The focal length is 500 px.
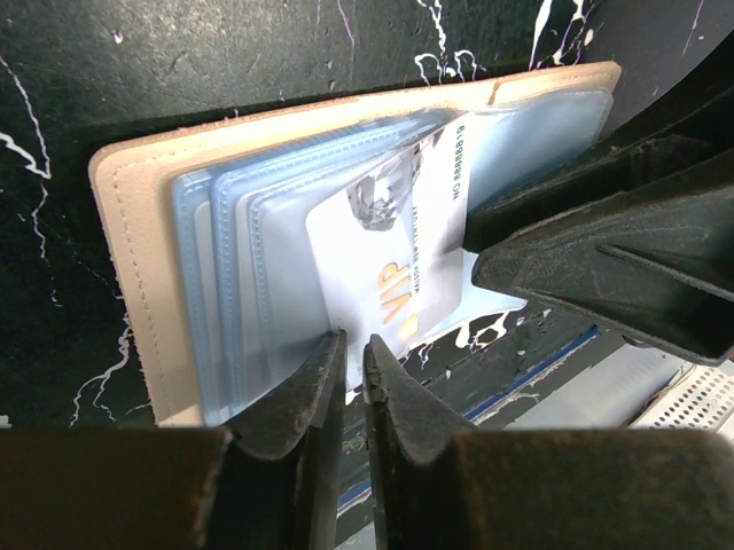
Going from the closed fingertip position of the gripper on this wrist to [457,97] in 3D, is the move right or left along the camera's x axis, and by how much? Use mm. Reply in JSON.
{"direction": "right", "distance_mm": 28}

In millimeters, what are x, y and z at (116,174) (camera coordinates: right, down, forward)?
(-44, -18, 87)

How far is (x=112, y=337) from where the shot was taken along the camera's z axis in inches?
4.39

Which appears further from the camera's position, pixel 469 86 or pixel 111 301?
pixel 469 86

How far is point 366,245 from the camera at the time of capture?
0.444ft

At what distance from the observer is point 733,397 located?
794 millimetres

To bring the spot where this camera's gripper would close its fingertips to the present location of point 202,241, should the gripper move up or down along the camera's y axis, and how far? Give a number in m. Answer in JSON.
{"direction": "up", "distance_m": 0.026}

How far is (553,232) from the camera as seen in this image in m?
0.138

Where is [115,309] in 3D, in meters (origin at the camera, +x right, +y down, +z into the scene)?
(-0.055, 0.008, 0.108)

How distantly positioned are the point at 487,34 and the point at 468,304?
101mm

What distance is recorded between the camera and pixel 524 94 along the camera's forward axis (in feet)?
0.477

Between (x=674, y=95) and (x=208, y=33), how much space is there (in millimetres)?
139

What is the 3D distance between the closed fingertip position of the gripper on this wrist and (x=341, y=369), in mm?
17

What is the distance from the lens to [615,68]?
0.558 ft

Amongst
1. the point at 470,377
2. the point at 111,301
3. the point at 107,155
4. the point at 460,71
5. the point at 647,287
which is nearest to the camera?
the point at 107,155

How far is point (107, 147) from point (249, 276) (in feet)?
0.139

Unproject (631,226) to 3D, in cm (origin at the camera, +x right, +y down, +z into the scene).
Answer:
(7.2, -1.3, 13.5)

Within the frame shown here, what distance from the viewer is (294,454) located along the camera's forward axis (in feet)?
0.201

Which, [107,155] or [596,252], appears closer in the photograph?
[107,155]

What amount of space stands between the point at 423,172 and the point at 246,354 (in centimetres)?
6.8

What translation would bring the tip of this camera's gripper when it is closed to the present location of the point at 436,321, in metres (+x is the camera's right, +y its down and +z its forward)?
(0.031, -0.002, 0.037)

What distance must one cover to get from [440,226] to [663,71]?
121 mm

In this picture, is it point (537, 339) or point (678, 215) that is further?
point (537, 339)

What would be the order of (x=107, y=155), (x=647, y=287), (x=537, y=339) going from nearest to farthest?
(x=107, y=155) < (x=647, y=287) < (x=537, y=339)

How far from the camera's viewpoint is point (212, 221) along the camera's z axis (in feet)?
0.336

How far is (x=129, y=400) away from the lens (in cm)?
12.5

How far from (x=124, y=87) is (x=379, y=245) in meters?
0.075
